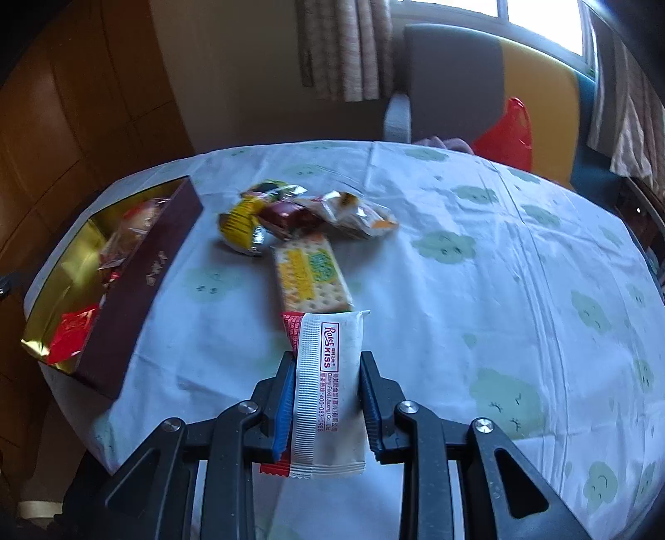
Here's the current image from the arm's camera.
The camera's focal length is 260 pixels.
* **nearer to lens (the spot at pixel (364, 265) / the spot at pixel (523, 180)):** spot at pixel (364, 265)
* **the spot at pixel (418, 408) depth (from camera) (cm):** 7
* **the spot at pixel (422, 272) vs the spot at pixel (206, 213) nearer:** spot at pixel (422, 272)
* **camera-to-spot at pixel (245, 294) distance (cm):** 22
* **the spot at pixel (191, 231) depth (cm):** 29
